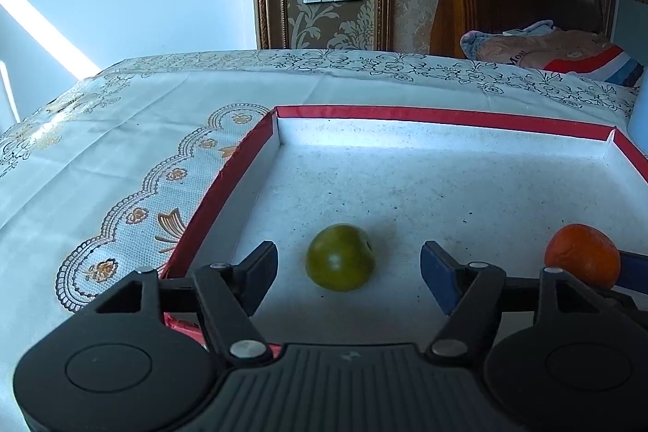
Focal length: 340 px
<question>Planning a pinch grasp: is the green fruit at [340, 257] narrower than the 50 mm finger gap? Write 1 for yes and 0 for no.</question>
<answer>1</answer>
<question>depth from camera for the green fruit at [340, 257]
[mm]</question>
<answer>152 mm</answer>
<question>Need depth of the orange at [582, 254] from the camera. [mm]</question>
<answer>125 mm</answer>
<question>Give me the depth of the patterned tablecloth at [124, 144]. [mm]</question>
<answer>294 mm</answer>
